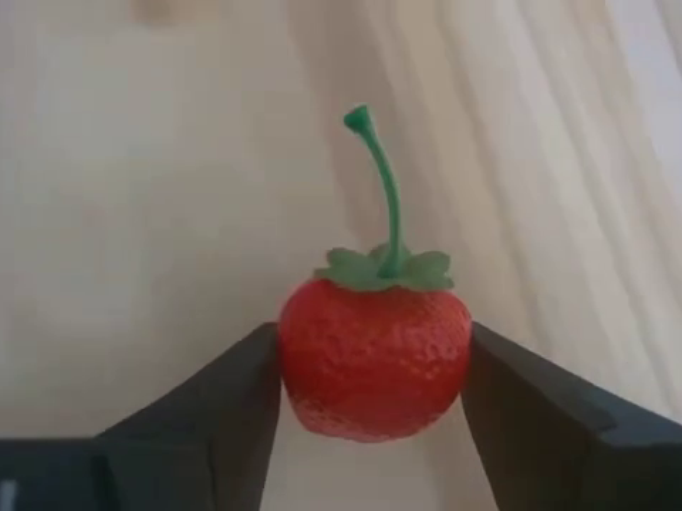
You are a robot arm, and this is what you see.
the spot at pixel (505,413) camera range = 3.2 inches
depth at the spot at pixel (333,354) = 3.4 inches
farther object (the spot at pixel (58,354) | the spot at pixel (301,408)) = the spot at pixel (58,354)
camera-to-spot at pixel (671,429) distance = 2.4 inches
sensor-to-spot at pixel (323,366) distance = 3.5 inches
